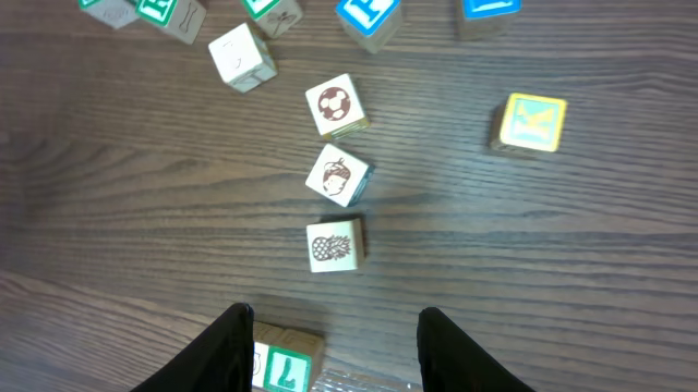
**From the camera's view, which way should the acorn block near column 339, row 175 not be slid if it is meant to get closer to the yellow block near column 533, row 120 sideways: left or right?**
Left.

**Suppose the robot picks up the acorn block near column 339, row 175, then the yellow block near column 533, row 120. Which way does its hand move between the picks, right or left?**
Right.

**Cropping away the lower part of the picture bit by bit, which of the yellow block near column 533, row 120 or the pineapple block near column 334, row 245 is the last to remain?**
The yellow block.

